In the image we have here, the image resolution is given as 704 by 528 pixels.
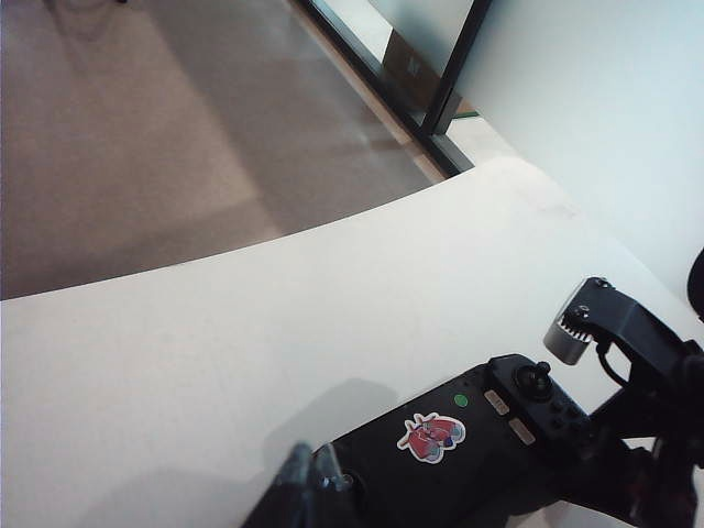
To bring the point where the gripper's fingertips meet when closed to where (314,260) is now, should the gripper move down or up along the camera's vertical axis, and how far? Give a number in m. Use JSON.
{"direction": "up", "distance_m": 0.043}

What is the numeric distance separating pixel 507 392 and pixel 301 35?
2.217 meters

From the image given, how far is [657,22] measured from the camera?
1.046 m

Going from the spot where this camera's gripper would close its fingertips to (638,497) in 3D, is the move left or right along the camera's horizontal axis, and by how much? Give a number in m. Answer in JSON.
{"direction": "right", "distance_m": 0.157}

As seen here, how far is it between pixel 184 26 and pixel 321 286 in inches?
78.58

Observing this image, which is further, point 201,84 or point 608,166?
point 201,84

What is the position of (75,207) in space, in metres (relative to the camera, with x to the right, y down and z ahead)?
(-0.787, -0.161, 1.384)

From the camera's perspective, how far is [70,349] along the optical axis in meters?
0.344

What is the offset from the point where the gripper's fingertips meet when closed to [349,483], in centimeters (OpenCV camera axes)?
(0.2, 9.3, 20.6)

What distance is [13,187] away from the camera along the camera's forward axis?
1366 millimetres

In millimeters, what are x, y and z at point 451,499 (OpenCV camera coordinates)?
(57, 149, 319)

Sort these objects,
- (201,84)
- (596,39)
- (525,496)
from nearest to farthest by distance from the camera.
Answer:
(525,496)
(596,39)
(201,84)

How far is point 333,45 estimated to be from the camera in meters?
2.289

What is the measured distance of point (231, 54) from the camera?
2006mm

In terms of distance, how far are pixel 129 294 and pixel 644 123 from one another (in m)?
1.149

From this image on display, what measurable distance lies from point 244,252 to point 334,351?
0.393 ft

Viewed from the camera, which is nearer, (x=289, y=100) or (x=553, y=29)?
(x=553, y=29)

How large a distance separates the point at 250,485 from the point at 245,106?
5.622 ft

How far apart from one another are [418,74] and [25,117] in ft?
4.359

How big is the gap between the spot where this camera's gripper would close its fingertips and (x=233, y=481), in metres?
0.257

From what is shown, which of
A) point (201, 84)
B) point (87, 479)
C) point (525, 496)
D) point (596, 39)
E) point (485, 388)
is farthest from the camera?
point (201, 84)

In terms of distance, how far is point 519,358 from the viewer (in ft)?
1.308

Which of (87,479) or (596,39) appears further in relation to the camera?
(596,39)

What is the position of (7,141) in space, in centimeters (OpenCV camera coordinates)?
(-102.7, -36.1, 145.1)

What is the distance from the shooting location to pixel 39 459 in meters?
0.298

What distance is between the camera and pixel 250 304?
0.407 metres

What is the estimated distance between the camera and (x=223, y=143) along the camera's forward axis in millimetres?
1688
